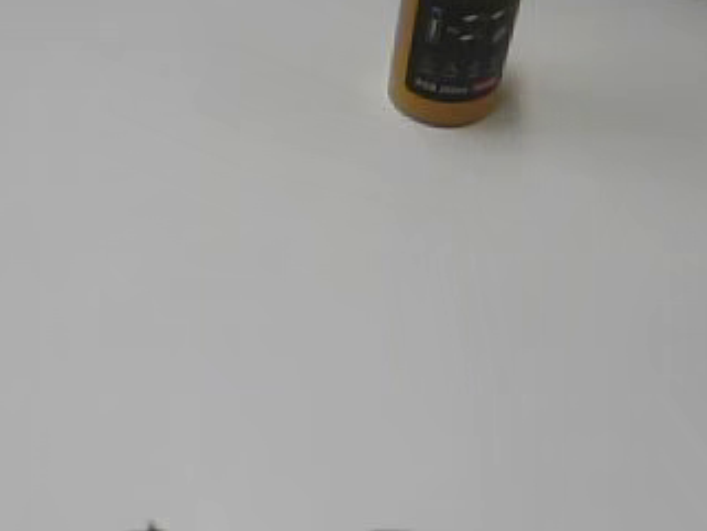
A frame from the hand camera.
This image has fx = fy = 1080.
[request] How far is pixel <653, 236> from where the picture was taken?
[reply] 48.6 centimeters
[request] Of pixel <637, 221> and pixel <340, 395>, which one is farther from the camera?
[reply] pixel <637, 221>
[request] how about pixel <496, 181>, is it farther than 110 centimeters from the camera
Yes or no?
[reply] no
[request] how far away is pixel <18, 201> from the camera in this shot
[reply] 48.2 centimeters
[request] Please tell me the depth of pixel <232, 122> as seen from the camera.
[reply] 52.7 centimeters
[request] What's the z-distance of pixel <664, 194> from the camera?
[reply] 50.4 centimeters
